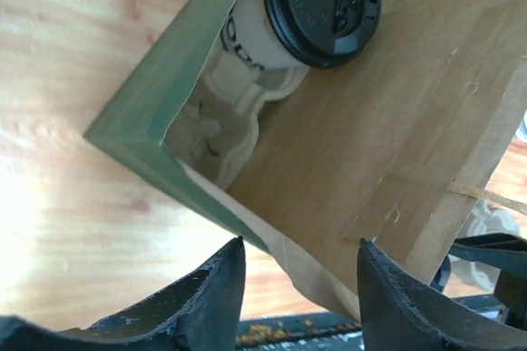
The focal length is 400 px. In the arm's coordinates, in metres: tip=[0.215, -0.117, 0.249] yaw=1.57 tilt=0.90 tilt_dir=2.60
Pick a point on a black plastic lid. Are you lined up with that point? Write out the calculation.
Black plastic lid: pixel (322, 11)
Where the gripper would land if lowered straight down: (154, 186)
Gap right in the picture ≈ 0.088 m
Gap up in the picture ≈ 0.129 m
Picture right, in the arm's axes = (cos(yaw), sin(yaw)) = (cos(1.57), sin(1.57)) = (0.001, 1.000)
Picture up, in the arm's axes = (-sin(yaw), cos(yaw)) = (-1.000, 0.001)
Move = gap right × picture right + gap up × picture up = 0.088 × (0.001, 1.000) + 0.129 × (-1.000, 0.001) = (-0.129, 0.088) m
Target = tip + move = (0.215, -0.117) + (-0.129, 0.088) = (0.086, -0.029) m
Distance to move = √((-0.129)² + 0.088²) = 0.156 m
Lined up (within 0.02 m)? 0.156 ≥ 0.02, so no
